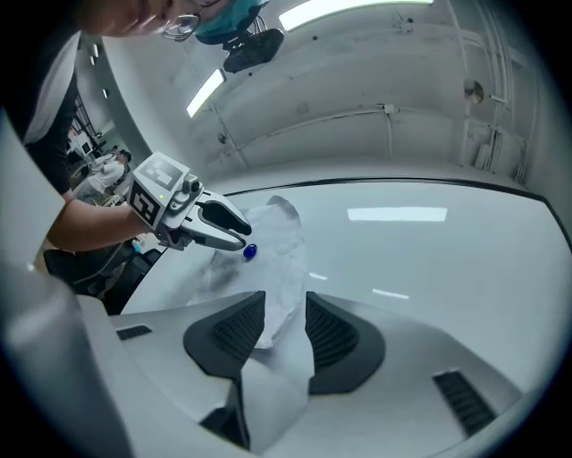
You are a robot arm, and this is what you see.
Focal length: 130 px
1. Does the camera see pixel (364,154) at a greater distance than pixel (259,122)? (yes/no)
No.
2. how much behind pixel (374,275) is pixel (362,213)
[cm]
7 cm.
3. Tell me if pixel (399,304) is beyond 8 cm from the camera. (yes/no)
Yes.
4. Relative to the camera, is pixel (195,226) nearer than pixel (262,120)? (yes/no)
Yes.
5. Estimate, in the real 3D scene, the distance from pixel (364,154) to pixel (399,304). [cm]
159 cm.
